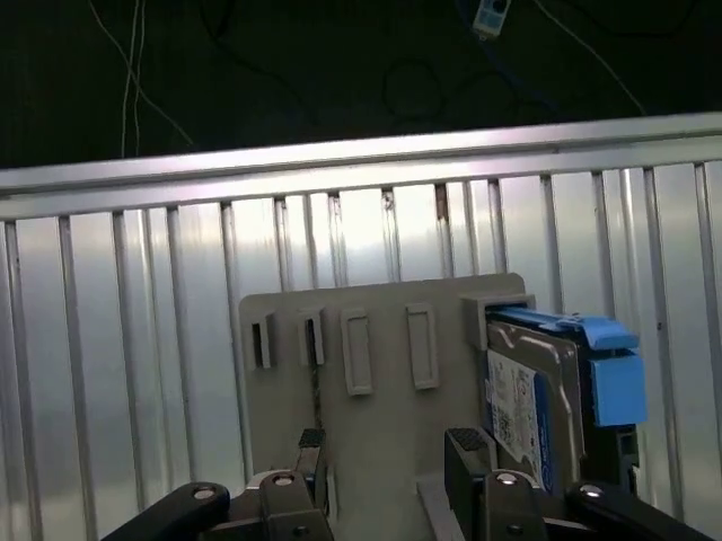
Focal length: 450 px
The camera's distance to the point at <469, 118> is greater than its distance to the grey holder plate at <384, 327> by 82 centimetres.
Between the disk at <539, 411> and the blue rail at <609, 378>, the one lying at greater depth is the disk.
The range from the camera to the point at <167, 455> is 33 centimetres.
